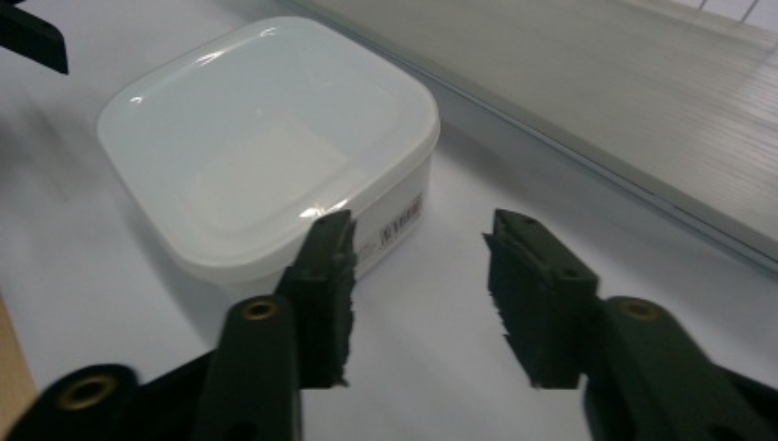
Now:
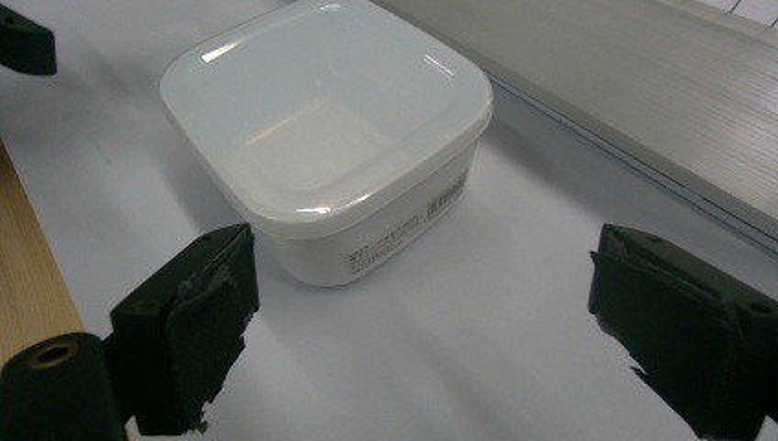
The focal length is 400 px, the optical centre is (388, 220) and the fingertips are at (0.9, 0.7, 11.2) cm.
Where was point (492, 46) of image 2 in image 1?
[455, 57]
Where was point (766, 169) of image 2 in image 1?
[738, 174]
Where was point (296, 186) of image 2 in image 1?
[239, 224]
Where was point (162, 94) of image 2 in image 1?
[100, 139]
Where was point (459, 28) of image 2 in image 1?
[422, 40]
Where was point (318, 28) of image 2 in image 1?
[262, 54]
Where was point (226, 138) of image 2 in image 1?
[166, 182]
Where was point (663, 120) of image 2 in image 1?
[630, 126]
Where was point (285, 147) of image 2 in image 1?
[230, 184]
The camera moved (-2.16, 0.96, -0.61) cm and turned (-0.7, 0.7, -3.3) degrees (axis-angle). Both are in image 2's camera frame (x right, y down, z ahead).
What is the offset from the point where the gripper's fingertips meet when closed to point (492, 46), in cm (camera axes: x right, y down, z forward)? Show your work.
Match in image 1: (455, 57)
Lens distortion: small
With the camera's turn undone = (455, 57) rotated by (0.7, -0.7, 3.3) degrees = (460, 56)
Shift in x = 460 - 492 = -32 px
Pixels from centre = 460 - 388 = 72 px
Depth = (focal length × move right - pixels from centre × move ahead) / shift = (400 × (-2.16) - 72 × (-0.61)) / (-32) = (-864 - (-43.92)) / (-32) = -820.08 / (-32) = 25.6 cm
Right of the camera = (x - centre x) × depth / focal length = (492 - 388) × 25.6 / 400 = 6.7 cm
Down from the camera = (y - centre y) × depth / focal length = (46 - 220) × 25.6 / 400 = -11.1 cm
From the fingertips = (right, down, depth) - fingertips = (6.7, -11.1, 25.6) - (0.9, 0.7, 11.2) = (5.8, -11.8, 14.4) cm
Would closing now pinch that exact spot? no
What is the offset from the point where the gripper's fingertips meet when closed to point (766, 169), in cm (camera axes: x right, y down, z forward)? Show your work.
Match in image 1: (738, 174)
Lens distortion: small
With the camera's turn undone = (738, 174) rotated by (0.7, -0.7, 3.3) degrees = (732, 189)
Shift in x = 732 - 766 = -34 px
Pixels from centre = 732 - 388 = 344 px
Depth = (focal length × move right - pixels from centre × move ahead) / shift = (400 × (-2.16) - 344 × (-0.61)) / (-34) = (-864 - (-209.84)) / (-34) = -654.16 / (-34) = 19.2 cm
Right of the camera ≈ 18.3 cm
Down from the camera ≈ -2.4 cm
From the fingertips = (right, down, depth) - fingertips = (18.3, -2.4, 19.2) - (0.9, 0.7, 11.2) = (17.4, -3.1, 8.0) cm
Would closing now pinch that exact spot? no
